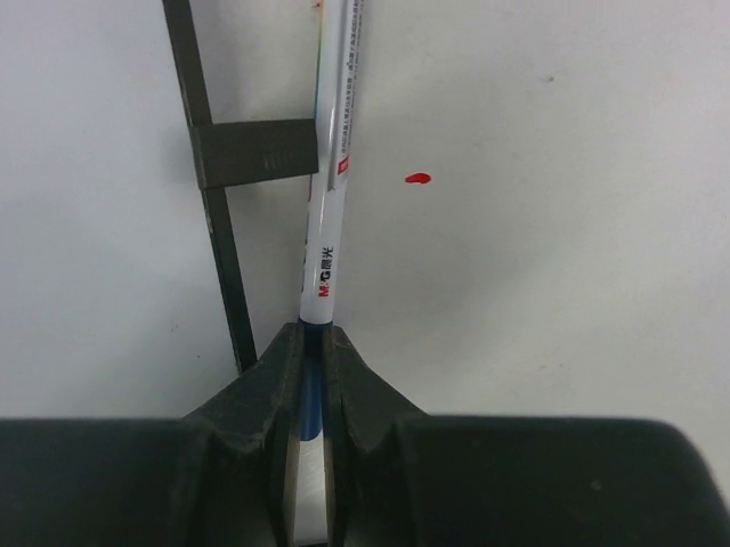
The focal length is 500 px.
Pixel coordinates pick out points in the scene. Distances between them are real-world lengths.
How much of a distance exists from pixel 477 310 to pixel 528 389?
39 mm

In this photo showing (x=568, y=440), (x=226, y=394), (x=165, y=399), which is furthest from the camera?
(x=165, y=399)

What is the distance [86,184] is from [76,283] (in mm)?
30

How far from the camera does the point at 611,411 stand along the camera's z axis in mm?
192

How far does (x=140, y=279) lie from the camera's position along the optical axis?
0.142m

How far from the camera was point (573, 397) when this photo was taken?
0.611 feet

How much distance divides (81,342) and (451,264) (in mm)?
118

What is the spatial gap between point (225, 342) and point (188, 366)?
15mm

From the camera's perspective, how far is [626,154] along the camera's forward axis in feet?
0.515

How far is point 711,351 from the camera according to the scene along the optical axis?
0.190 metres

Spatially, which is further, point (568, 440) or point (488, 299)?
point (488, 299)

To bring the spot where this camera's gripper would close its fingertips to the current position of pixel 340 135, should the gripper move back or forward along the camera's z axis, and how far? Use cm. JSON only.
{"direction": "back", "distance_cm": 1.9}

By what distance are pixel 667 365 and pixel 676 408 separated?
21 millimetres

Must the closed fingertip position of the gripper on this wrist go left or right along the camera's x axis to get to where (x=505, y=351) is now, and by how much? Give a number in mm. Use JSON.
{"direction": "right", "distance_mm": 64}

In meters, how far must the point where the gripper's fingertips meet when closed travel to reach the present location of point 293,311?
0.010

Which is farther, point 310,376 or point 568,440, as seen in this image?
point 310,376

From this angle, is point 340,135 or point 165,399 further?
point 165,399

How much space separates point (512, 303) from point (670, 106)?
0.244ft

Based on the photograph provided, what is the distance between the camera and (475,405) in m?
0.180

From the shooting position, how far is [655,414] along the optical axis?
0.196m

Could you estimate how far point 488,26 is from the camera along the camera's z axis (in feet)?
0.449

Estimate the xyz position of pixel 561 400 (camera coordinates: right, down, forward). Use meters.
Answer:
(0.071, 0.046, 0.186)

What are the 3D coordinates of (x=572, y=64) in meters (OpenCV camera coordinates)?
(0.058, -0.059, 0.144)

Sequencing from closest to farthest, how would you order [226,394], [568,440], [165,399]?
1. [568,440]
2. [226,394]
3. [165,399]

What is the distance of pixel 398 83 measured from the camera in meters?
0.137

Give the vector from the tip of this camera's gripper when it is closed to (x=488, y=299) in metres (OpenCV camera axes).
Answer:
(0.057, -0.010, 0.017)

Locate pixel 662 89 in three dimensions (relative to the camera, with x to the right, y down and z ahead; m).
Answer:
(0.087, -0.054, 0.152)
